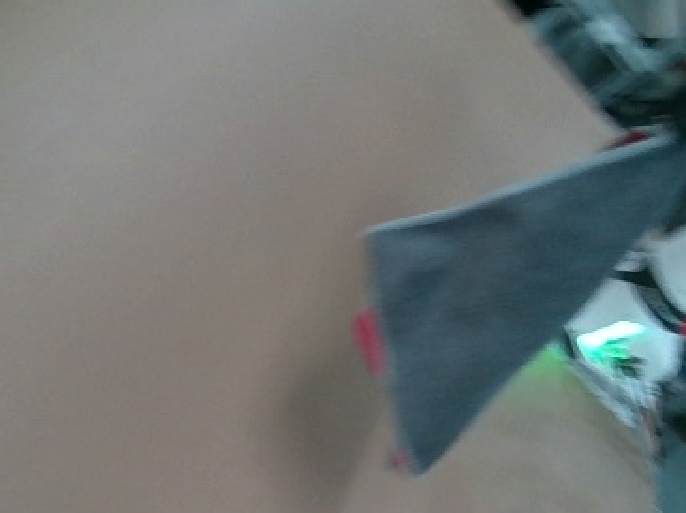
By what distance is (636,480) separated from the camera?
3.437 feet

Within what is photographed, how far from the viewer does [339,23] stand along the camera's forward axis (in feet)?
3.541

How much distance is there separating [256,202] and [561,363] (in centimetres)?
53.1

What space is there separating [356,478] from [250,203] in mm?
301

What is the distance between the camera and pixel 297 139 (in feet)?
2.884

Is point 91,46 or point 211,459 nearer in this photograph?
point 211,459

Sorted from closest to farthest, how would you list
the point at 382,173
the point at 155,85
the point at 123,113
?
the point at 123,113
the point at 155,85
the point at 382,173

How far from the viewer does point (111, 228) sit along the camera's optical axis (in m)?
0.630

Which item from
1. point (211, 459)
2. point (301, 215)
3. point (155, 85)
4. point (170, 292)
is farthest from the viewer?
point (301, 215)

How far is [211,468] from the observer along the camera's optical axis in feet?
1.916

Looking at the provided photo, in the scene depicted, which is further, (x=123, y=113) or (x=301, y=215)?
(x=301, y=215)

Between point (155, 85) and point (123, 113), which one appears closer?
point (123, 113)

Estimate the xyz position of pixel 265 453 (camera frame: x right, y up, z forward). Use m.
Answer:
(-0.068, -0.174, 0.630)

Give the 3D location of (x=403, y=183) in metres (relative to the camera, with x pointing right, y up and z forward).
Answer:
(0.077, 0.096, 0.995)

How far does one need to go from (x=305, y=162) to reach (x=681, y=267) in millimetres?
527

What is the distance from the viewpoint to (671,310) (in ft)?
3.397

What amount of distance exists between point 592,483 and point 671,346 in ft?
0.810

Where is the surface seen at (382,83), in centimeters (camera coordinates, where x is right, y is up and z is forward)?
(5.4, 24.7, 108.3)

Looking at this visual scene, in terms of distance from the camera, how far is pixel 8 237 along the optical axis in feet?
1.826

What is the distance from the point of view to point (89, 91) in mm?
690

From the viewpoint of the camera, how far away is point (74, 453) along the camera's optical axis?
51.0 cm

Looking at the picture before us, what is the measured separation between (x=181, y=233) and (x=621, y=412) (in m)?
0.745

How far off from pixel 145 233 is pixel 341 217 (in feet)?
0.911
